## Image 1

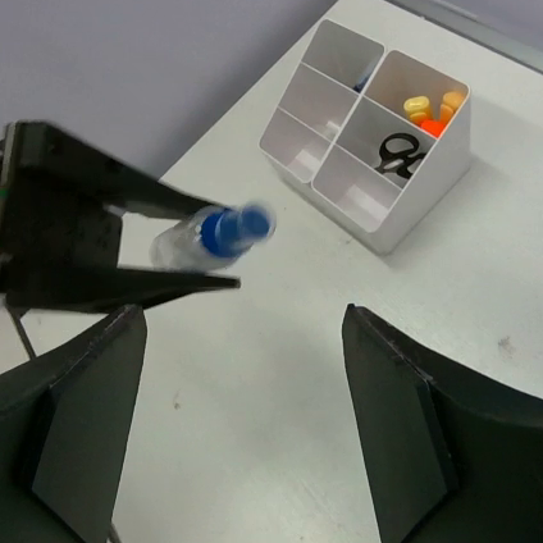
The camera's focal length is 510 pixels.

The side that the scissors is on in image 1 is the right.
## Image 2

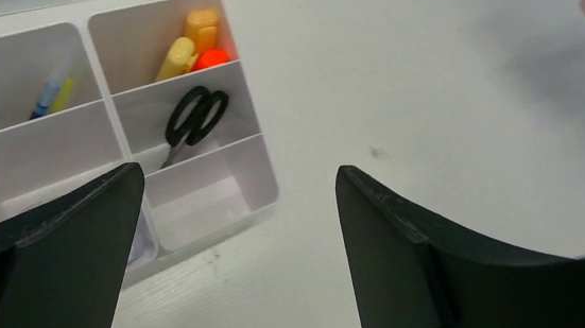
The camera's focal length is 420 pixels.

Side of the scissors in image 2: left.
